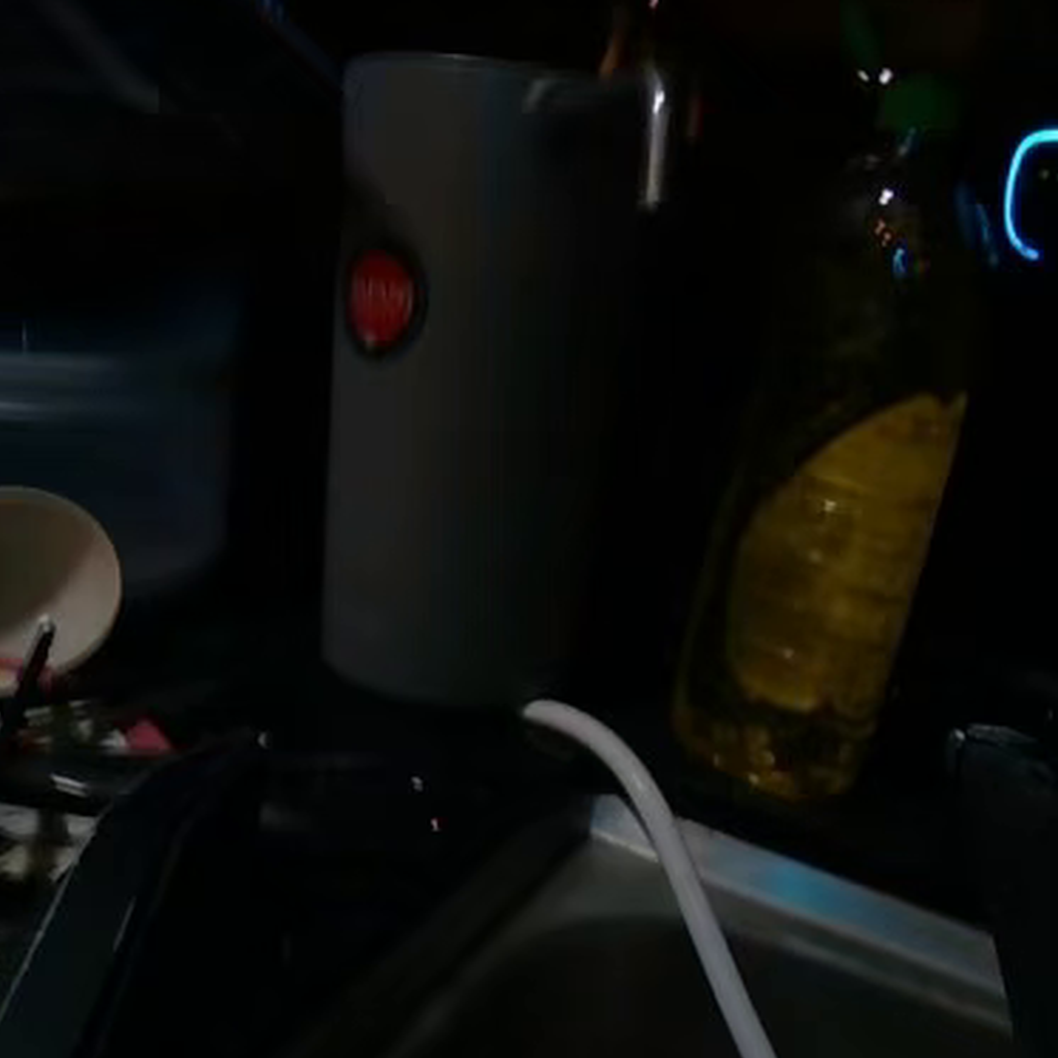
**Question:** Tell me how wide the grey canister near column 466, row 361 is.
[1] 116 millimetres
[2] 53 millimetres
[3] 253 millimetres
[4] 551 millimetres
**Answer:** 1

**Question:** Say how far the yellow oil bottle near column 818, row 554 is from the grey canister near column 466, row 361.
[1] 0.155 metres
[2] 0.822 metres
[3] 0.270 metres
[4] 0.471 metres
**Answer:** 1

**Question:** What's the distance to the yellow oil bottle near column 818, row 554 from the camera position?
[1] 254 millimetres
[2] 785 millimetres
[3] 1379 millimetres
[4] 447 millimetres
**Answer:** 4

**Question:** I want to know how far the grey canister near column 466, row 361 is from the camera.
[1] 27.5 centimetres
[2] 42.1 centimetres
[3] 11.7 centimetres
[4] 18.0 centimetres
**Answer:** 2

